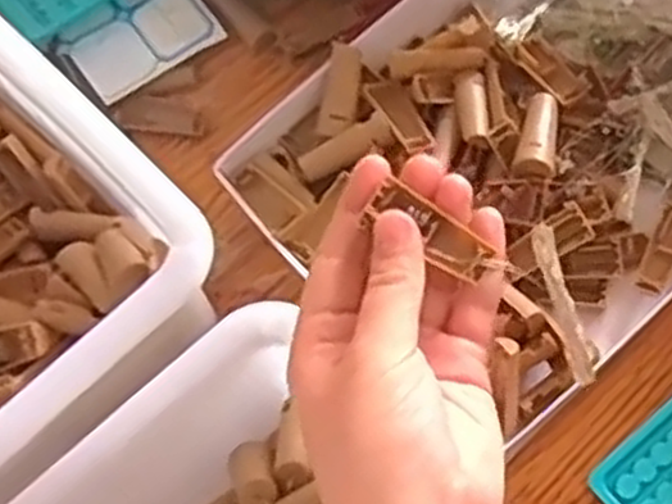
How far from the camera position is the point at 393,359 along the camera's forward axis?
0.310 meters

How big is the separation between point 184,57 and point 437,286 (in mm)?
280

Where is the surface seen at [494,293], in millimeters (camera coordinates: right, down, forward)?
(60, 15, 346)

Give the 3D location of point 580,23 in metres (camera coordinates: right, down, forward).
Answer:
(0.135, -0.125, 0.503)

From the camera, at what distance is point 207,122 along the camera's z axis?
0.571m

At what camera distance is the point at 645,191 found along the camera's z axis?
48.6 centimetres

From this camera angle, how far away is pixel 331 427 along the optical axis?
1.016 ft

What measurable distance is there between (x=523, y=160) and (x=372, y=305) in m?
0.176

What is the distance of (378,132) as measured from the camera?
502mm

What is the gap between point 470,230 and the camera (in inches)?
13.44

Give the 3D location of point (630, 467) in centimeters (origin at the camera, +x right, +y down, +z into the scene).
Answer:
(14.2, 10.4, 43.1)

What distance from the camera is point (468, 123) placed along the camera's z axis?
494 mm

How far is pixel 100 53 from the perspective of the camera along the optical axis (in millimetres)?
587

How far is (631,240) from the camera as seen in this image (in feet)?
1.543

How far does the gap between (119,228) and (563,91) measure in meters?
0.232
